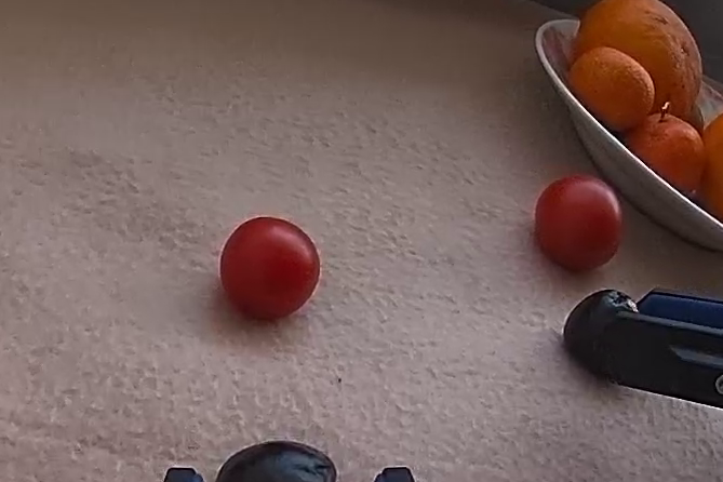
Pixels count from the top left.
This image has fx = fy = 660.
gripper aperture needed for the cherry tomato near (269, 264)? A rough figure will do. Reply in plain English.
That'd be about 24 mm.
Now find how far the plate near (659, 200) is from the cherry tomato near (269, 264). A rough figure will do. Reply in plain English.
I get 169 mm.
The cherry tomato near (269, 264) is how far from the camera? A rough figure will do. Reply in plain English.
Somewhere near 160 mm.
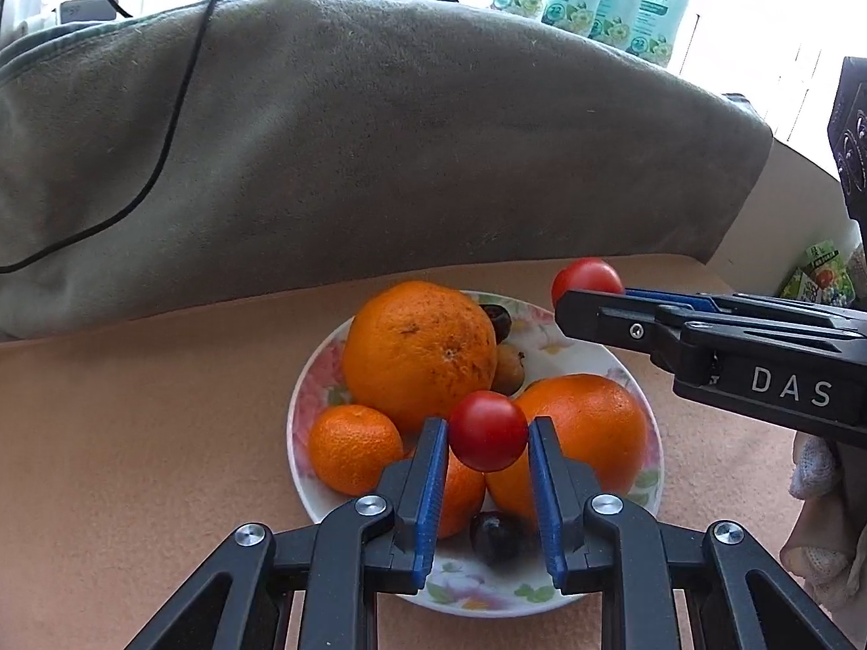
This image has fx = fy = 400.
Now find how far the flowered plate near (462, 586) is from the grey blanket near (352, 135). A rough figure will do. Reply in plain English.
I get 206 mm.
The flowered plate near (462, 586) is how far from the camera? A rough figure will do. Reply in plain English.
Somewhere near 127 mm.
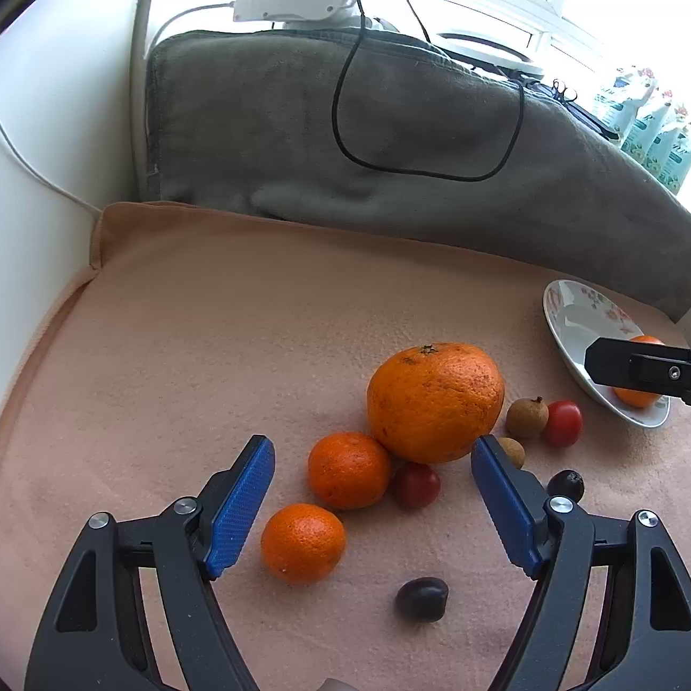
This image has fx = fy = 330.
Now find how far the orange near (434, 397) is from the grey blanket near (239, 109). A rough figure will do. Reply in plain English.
I get 278 mm.
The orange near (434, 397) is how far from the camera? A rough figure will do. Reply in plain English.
Somewhere near 137 mm.
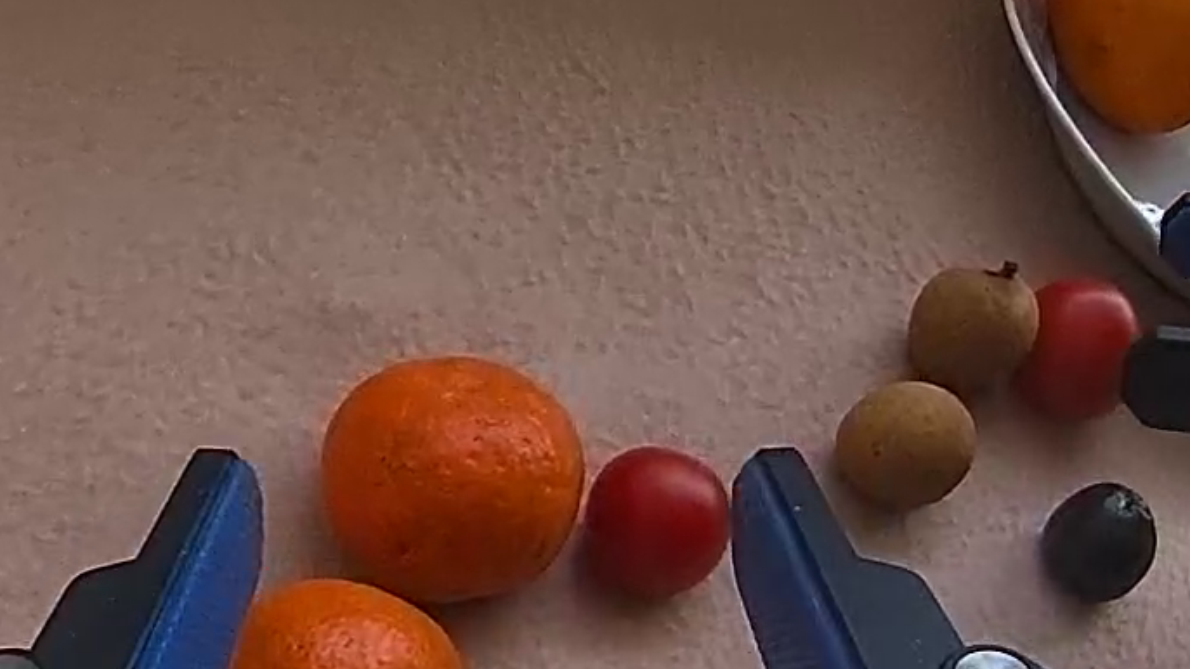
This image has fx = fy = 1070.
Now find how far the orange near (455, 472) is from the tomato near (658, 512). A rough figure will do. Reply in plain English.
I get 38 mm.
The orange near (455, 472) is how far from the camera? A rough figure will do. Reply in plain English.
Somewhere near 149 mm.
